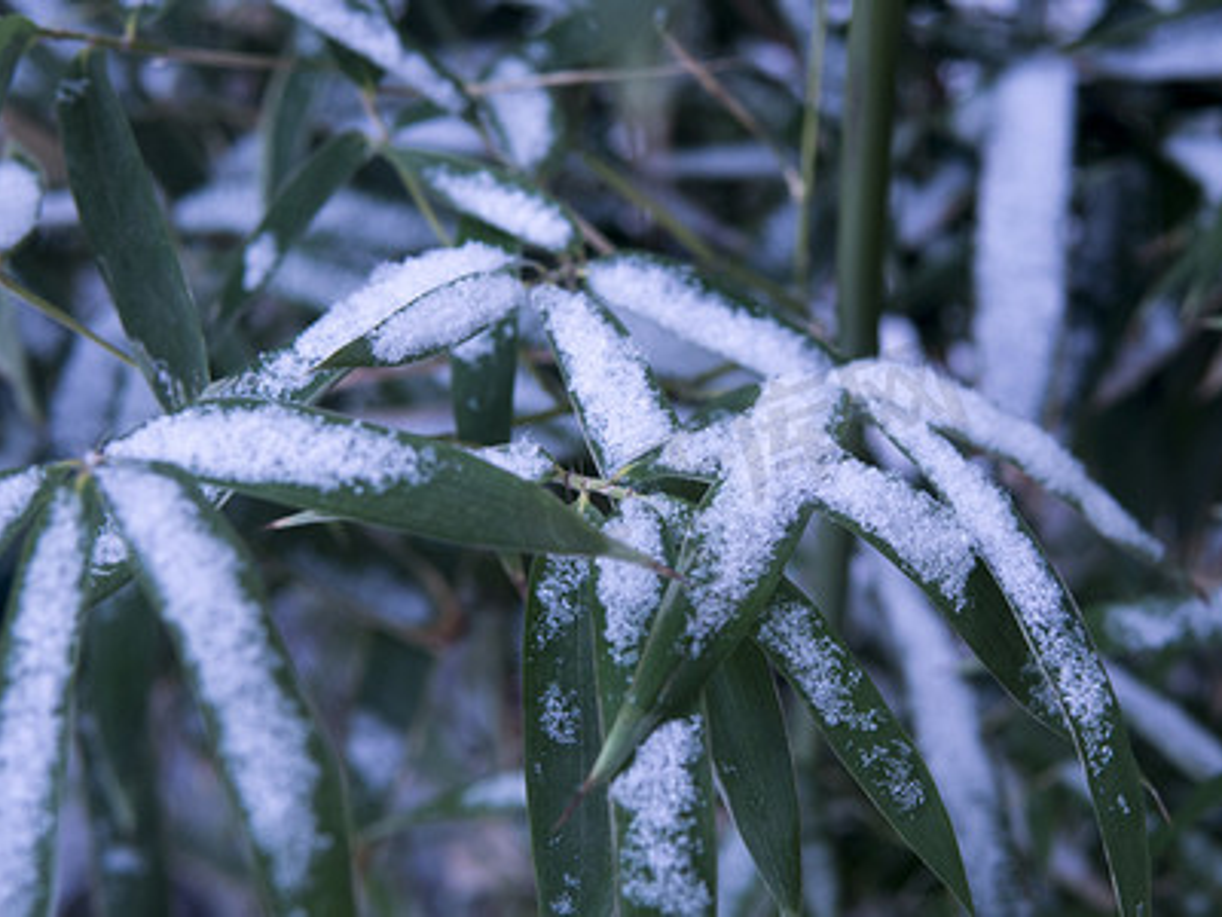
[request] Can I get the width of the curved leaf blade @ (129, 233)? Answer in centimetres. No need to be exact. Reply in plain English.
[reply] The curved leaf blade @ (129, 233) has a width of 2 cm.
[request] Which is further off, the green leaf @ (362, 475) or the curved leaf blade @ (129, 233)? Reply in plain English.
[reply] Of the green leaf @ (362, 475) and the curved leaf blade @ (129, 233), the more remote from the camera is the curved leaf blade.
[request] I need the width of the green leaf @ (362, 475). Answer in centimetres. No need to be exact. Reply in plain English.
[reply] To fit around the green leaf @ (362, 475), the fingers should spread 2 cm.
[request] Estimate the distance that separates the green leaf @ (362, 475) and the curved leaf blade @ (129, 233). Answer in centimetres. No need to be exact. Reply in plain English.
[reply] The direct distance between the green leaf @ (362, 475) and the curved leaf blade @ (129, 233) works out to 16 cm.
